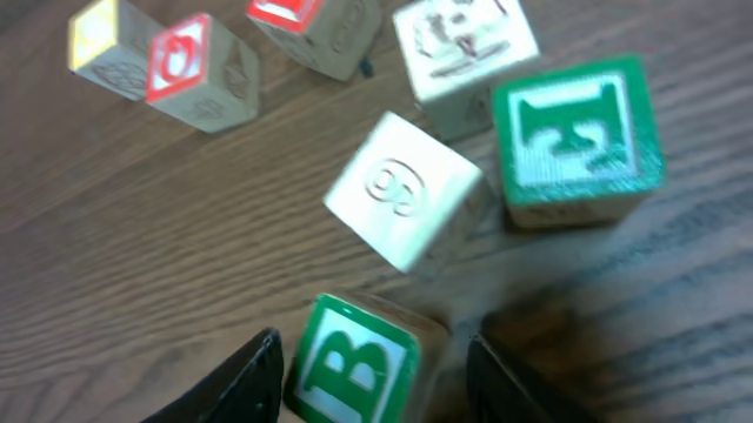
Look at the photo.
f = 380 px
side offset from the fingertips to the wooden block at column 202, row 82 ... left: 60 millimeters
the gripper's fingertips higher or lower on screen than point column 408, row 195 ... lower
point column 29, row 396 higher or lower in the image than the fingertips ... lower
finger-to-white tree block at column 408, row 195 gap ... 39 millimeters
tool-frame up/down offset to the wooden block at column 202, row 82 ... up: 56 millimeters
